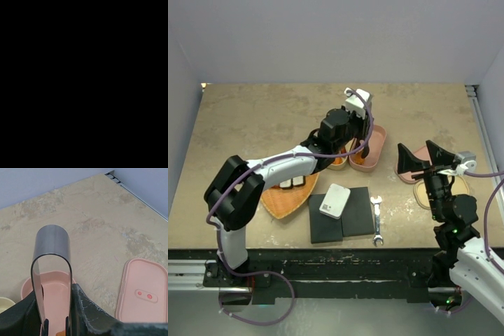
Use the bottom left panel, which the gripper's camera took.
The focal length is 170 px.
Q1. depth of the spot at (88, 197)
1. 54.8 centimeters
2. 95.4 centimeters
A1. 1

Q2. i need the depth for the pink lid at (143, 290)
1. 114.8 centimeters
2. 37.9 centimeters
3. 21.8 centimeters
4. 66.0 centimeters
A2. 2

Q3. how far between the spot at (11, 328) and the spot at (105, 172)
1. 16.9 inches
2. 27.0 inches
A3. 2

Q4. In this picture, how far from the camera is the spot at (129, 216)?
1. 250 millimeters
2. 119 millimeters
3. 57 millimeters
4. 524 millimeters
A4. 4

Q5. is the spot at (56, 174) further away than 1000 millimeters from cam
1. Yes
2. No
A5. 2

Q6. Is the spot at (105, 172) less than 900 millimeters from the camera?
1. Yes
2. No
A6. 1

